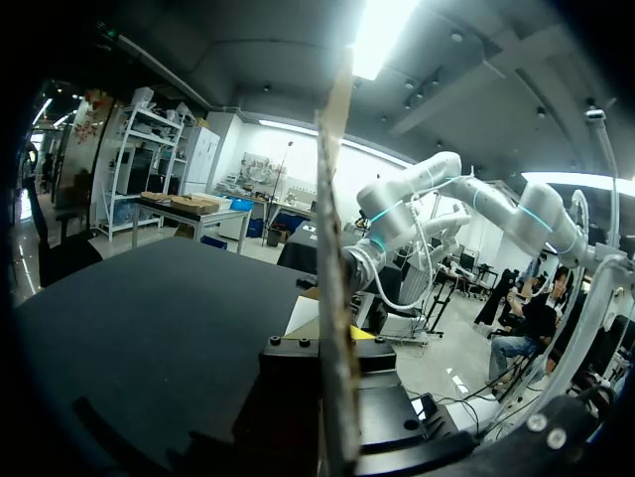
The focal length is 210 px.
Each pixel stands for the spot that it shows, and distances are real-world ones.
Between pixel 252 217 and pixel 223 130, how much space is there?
6.678 feet

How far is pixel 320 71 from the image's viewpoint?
8.477ft

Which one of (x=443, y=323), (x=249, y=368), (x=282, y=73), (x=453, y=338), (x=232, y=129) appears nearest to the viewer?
(x=249, y=368)

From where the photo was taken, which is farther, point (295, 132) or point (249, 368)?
point (295, 132)

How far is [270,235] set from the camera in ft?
12.193

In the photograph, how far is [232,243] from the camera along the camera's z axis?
3335 millimetres

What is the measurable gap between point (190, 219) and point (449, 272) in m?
2.192

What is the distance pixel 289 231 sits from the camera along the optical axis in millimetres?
4159

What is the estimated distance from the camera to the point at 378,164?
15.057ft

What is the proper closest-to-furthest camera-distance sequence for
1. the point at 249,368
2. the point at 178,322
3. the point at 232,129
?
1. the point at 249,368
2. the point at 178,322
3. the point at 232,129

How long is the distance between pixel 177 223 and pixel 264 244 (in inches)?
67.43

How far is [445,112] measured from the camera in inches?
103.35

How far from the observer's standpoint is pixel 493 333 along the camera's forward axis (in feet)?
6.722

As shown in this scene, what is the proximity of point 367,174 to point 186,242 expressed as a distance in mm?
4555

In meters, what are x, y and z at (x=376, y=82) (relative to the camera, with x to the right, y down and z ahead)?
(0.816, -2.669, 2.585)

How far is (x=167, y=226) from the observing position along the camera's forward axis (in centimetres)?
287.1

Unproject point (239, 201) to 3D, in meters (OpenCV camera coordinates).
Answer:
(-0.834, -0.427, 1.848)

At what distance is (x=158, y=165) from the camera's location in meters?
2.376

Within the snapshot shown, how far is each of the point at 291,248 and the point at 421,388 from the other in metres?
1.376

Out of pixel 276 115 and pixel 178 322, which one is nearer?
pixel 178 322

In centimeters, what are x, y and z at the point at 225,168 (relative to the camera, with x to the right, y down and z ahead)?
(-230.1, -176.4, 413.3)

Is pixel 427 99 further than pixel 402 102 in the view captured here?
No

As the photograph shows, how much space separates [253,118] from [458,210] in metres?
4.433
